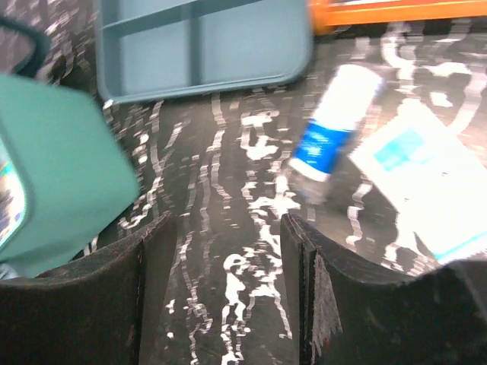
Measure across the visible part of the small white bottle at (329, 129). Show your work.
Actual size: about 3.1 cm
Edge pixels: (310, 119), (347, 139)
Size in the image = sqrt((347 - 310)^2 + (139 - 119)^2) = 42 px
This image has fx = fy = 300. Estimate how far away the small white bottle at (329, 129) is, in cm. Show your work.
Depth = focal length * actual size / size in the image = 300 * 3.1 / 42 = 22.1 cm
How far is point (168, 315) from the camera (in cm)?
32.9
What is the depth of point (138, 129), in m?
0.325
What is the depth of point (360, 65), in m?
0.226
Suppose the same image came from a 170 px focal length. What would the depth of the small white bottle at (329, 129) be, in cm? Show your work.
Depth = focal length * actual size / size in the image = 170 * 3.1 / 42 = 12.5 cm
